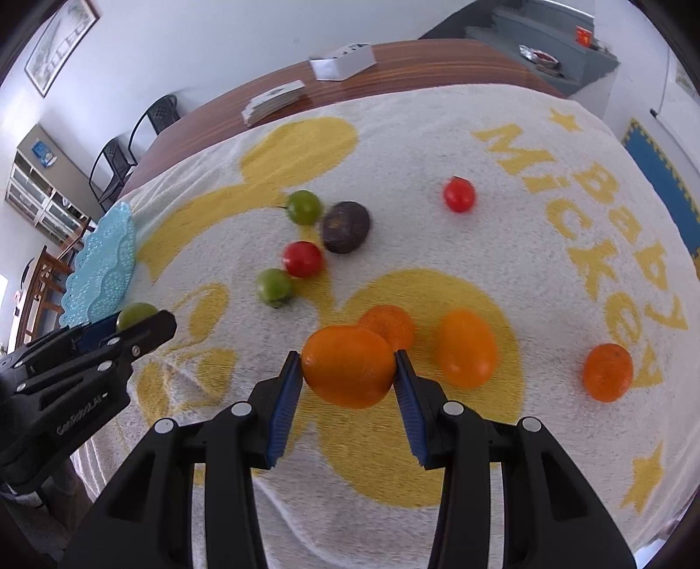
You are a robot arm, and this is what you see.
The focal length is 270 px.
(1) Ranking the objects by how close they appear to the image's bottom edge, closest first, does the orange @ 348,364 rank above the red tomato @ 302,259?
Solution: yes
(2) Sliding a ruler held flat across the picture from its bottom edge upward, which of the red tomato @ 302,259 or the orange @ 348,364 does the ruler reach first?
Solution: the orange
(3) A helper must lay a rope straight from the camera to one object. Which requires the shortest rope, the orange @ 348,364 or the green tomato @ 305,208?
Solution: the orange
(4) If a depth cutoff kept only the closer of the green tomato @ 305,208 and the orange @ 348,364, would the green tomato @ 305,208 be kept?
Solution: no
